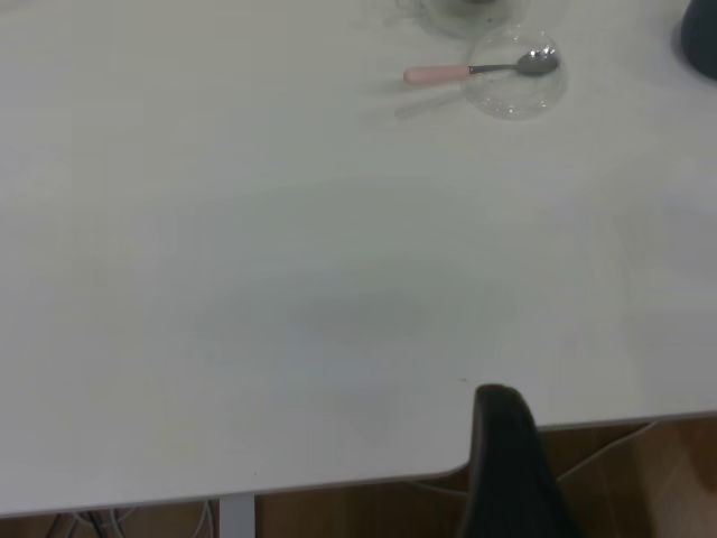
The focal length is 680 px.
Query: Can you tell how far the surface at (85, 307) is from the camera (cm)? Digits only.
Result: 50.2
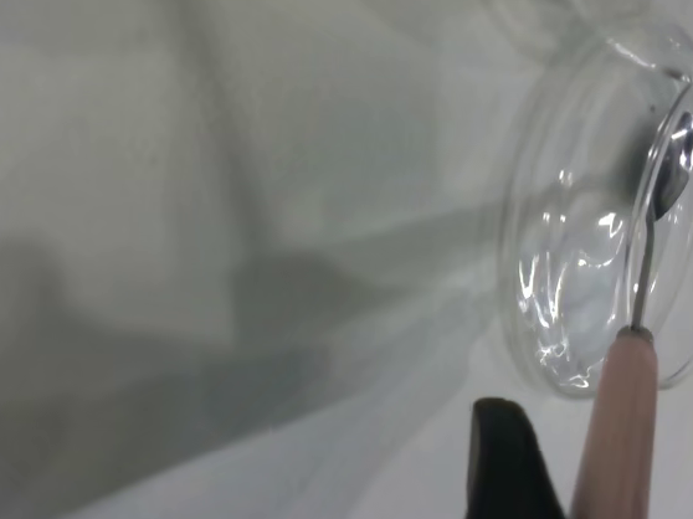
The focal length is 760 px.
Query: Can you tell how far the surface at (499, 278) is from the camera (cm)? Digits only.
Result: 16.5
